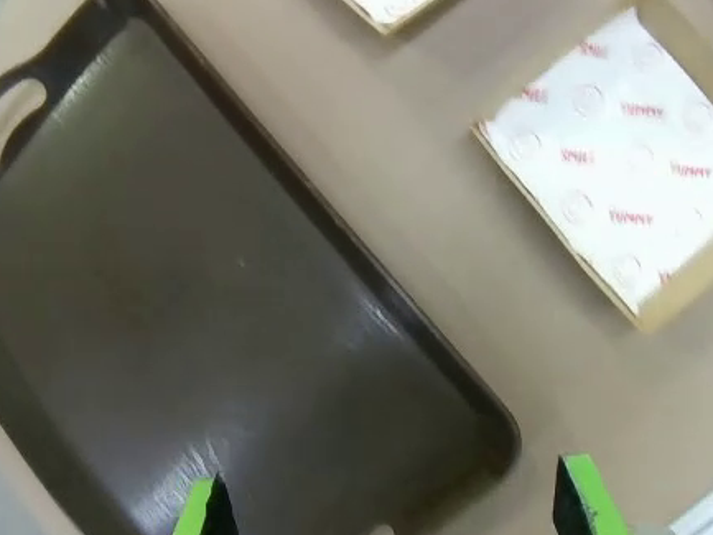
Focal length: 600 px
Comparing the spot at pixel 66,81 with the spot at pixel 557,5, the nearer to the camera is the spot at pixel 557,5.
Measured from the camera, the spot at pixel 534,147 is 304 mm away.
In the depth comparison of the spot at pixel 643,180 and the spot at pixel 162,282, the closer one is the spot at pixel 643,180.
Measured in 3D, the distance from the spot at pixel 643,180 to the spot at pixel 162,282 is 289 mm.
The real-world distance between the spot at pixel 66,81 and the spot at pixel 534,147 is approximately 310 mm.
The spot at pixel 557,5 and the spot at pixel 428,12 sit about 75 mm from each other.
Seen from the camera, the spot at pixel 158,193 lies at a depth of 356 mm.
